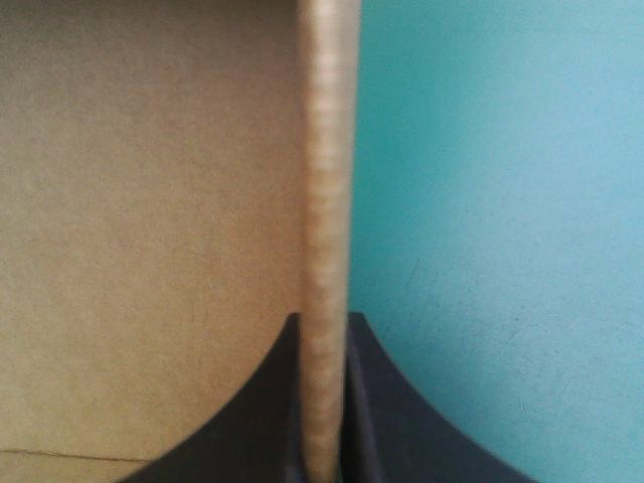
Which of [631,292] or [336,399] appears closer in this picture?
[336,399]

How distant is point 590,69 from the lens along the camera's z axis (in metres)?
0.406

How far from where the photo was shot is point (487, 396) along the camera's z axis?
13.33 inches

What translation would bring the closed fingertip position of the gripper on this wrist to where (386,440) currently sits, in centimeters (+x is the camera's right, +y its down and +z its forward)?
(0.8, -0.1, -5.3)

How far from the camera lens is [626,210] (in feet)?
1.175

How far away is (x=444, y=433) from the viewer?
7.2 cm

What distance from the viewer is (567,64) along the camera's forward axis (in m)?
0.413

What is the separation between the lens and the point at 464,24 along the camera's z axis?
1.519ft

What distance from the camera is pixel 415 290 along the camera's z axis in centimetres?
38.5

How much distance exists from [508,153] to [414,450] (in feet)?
1.231

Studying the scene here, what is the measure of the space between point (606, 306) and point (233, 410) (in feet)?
1.089

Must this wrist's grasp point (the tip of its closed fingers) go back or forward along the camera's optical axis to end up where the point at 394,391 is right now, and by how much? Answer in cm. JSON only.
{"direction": "back", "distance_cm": 3.8}

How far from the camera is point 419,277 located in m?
0.388

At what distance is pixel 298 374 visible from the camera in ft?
0.288

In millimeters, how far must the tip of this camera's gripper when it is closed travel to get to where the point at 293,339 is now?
24

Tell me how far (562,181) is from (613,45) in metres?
0.124

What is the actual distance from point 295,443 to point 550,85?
1.372 ft

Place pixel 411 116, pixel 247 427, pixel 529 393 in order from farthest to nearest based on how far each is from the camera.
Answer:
pixel 411 116 > pixel 529 393 > pixel 247 427

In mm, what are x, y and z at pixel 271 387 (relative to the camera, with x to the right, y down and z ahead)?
(-8, 29, 84)

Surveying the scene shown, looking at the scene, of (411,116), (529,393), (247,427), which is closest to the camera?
(247,427)

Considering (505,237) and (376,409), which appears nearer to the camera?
(376,409)

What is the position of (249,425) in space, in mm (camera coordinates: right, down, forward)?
(-10, 30, 73)

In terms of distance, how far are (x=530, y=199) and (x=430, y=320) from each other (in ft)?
0.399

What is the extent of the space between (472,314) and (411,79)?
222 millimetres

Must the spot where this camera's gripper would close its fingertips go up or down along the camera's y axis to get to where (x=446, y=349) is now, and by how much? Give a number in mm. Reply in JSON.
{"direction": "down", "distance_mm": 63}

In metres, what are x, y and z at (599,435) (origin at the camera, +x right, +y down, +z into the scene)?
(0.171, 0.134, 0.309)
